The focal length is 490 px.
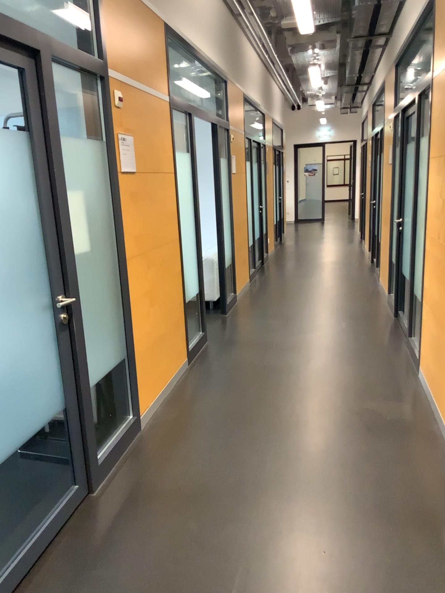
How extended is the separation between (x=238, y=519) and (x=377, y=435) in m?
1.06

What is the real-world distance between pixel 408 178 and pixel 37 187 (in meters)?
2.95

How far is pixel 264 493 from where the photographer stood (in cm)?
239

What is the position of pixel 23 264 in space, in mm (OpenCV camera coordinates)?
(-796, -104, 1970)

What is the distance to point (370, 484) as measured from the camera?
2.42 metres

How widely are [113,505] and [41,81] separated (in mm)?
1944

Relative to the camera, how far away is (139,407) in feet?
10.2

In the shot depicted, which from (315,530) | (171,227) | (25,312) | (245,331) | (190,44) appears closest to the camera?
(25,312)

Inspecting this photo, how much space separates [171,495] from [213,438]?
0.58 metres

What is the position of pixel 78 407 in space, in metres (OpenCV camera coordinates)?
(-0.68, 0.56, 2.35)

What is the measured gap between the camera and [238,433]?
298cm

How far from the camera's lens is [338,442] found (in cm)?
281

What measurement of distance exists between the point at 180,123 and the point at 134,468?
8.82 feet

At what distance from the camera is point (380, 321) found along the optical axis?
4902 mm

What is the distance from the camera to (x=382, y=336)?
14.8ft

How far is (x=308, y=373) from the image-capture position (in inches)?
150

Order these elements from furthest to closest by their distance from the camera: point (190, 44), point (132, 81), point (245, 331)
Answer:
1. point (245, 331)
2. point (190, 44)
3. point (132, 81)

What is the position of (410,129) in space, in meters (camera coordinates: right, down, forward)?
(1.50, -1.28, 3.91)

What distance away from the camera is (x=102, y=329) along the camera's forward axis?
2.66 metres

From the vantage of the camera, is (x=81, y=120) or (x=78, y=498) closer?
(x=78, y=498)

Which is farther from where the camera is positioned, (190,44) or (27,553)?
(190,44)

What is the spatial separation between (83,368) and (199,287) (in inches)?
91.1

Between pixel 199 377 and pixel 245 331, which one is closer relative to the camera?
pixel 199 377
